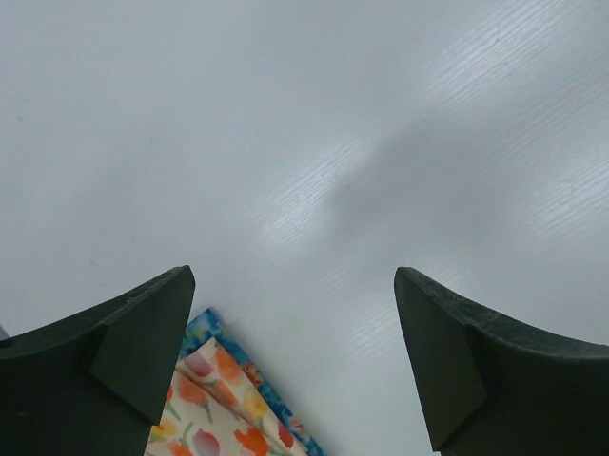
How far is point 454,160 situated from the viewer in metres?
0.281

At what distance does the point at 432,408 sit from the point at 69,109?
0.383 meters

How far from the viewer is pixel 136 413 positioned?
101 mm

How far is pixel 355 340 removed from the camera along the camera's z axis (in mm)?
323

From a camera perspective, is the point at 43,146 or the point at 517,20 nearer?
the point at 517,20

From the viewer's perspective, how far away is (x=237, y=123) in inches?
12.26

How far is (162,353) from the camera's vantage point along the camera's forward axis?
0.389 ft

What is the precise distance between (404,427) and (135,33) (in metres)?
0.415

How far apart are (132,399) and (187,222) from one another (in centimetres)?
25.2

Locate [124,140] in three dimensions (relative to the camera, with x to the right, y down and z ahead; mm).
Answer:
(-166, -85, 335)

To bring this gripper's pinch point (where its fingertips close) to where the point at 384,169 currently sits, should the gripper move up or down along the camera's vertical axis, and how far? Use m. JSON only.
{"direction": "up", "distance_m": 0.067}

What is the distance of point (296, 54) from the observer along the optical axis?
11.49 inches

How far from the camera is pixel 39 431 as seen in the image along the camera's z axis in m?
0.067

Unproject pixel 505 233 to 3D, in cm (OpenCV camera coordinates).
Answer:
(15.2, 0.0, 28.3)

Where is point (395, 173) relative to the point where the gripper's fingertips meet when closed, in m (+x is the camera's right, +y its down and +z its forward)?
(0.075, -0.063, 0.143)

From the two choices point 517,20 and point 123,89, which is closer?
point 517,20

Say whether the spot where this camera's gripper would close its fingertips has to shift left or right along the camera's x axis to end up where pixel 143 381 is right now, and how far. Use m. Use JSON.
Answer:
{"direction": "left", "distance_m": 0.041}

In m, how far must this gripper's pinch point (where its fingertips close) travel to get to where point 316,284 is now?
0.175

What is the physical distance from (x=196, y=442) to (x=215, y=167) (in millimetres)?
221

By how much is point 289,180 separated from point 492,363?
25.4 cm

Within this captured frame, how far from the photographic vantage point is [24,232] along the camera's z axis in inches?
14.74

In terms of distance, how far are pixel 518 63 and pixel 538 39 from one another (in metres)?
0.019

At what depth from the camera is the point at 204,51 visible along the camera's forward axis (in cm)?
30.6

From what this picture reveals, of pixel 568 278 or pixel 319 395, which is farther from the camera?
pixel 319 395

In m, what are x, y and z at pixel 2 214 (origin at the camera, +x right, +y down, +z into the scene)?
(-0.311, -0.020, 0.375)
